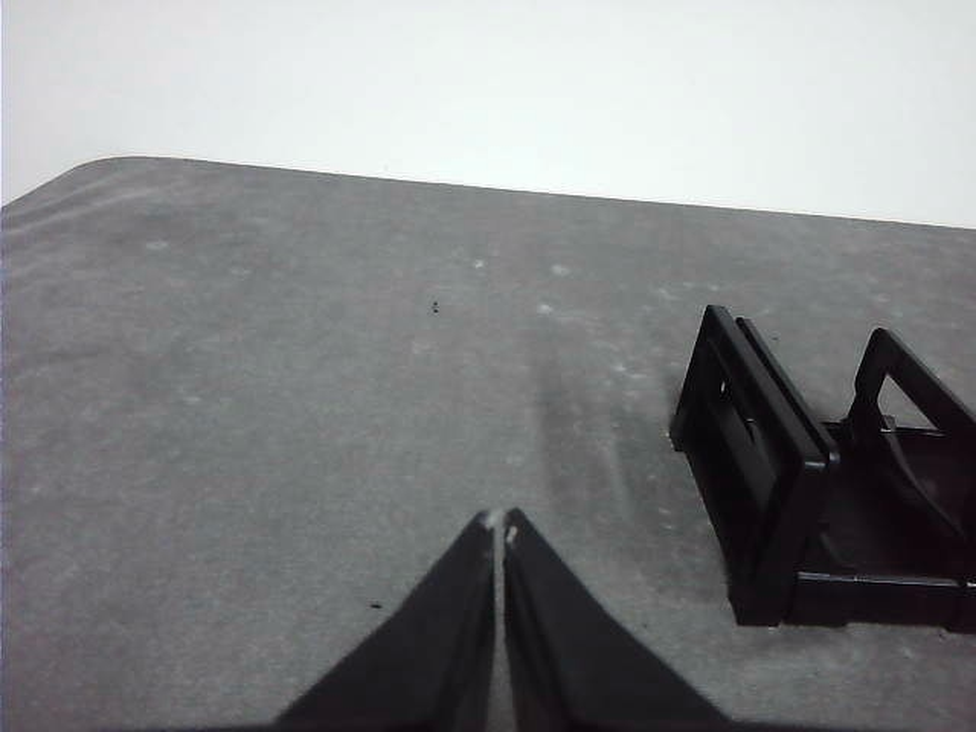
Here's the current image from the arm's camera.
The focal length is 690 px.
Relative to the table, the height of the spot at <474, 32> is 141 mm.
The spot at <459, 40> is 134 mm above the table.
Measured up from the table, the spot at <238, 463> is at 0 mm.
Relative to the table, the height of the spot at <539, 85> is 102 mm.
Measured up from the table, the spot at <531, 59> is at 124 mm.
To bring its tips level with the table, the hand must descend 123 mm.
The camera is 212 mm above the table.
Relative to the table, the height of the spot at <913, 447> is 28 mm.
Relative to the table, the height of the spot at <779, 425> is 76 mm.
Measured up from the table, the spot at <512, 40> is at 138 mm.
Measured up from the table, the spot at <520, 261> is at 0 mm.
